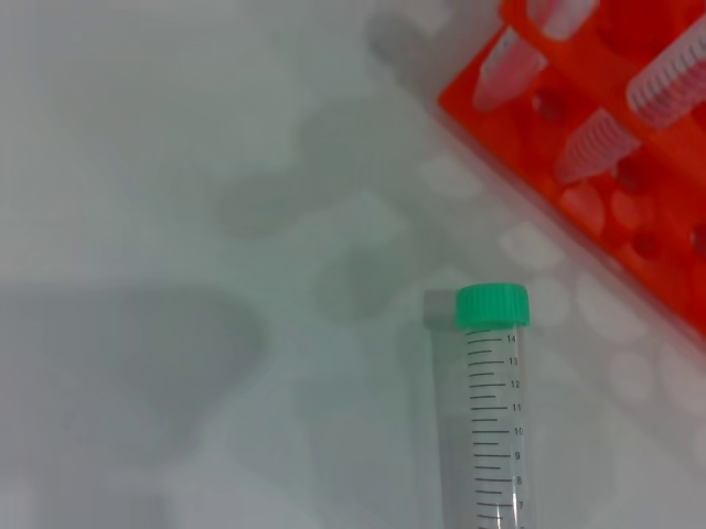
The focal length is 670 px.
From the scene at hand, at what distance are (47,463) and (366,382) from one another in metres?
0.09

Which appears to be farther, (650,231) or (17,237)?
(650,231)

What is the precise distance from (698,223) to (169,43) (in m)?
0.18

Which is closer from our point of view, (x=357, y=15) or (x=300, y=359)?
(x=300, y=359)

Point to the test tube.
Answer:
(485, 419)

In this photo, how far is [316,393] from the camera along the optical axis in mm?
190

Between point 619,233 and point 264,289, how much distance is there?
0.12 metres

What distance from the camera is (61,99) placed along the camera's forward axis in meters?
0.19

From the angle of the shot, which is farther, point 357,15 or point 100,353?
point 357,15

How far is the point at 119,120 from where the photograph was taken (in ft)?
0.65

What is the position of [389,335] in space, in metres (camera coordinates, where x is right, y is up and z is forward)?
(0.013, -0.020, 0.200)

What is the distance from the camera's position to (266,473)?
0.595 ft

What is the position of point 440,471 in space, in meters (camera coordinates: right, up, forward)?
(0.027, -0.058, 0.192)

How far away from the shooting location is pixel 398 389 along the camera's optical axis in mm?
196

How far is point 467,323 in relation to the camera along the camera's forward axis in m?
0.19

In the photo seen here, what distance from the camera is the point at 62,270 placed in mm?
182

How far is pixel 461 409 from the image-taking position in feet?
0.64

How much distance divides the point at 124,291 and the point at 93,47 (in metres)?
0.07
